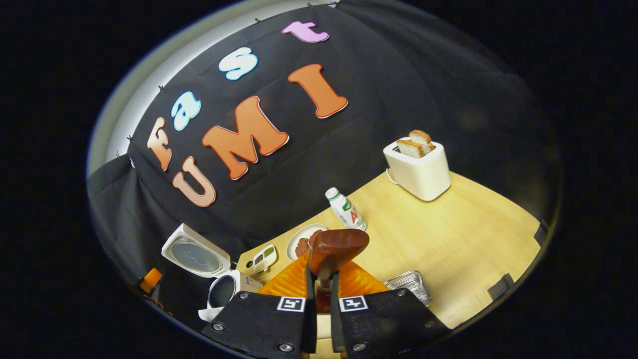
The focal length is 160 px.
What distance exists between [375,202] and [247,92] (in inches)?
30.74

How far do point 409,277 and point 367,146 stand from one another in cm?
64.4

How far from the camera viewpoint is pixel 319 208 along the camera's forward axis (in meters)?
0.853

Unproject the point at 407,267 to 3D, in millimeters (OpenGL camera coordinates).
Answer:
(211, -234, -296)

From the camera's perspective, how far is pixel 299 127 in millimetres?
672

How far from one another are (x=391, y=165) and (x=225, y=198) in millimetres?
859

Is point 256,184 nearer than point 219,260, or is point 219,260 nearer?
point 219,260

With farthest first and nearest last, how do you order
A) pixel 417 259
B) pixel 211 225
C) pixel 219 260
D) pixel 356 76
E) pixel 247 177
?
pixel 211 225 > pixel 247 177 > pixel 356 76 > pixel 219 260 > pixel 417 259

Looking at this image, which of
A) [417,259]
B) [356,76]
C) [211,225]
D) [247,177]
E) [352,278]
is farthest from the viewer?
[211,225]

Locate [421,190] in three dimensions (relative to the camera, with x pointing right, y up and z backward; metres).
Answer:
(0.295, -0.025, -0.400)

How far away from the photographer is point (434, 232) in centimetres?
32.5

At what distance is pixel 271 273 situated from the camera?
557mm

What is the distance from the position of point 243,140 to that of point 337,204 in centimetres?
53.9

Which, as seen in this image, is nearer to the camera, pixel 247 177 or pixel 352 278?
pixel 352 278

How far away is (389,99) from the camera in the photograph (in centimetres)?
61.4

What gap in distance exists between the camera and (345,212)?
0.464 metres

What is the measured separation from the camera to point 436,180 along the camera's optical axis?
1.192 feet

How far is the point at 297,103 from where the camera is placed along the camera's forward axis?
62.4 cm

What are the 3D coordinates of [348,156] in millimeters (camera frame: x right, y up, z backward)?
(133, 140, -745)

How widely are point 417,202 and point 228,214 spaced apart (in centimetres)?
97.5

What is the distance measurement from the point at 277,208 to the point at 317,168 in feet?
1.080

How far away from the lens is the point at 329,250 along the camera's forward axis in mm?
78

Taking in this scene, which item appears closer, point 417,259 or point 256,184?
point 417,259
